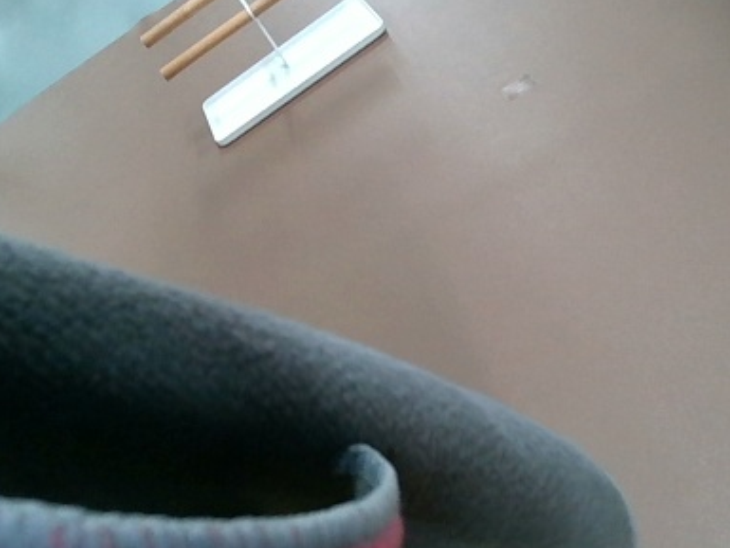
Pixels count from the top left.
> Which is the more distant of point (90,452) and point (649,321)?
Point (649,321)
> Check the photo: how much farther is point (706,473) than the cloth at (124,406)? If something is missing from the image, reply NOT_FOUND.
11.9 in
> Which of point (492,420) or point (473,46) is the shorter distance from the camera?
Point (492,420)
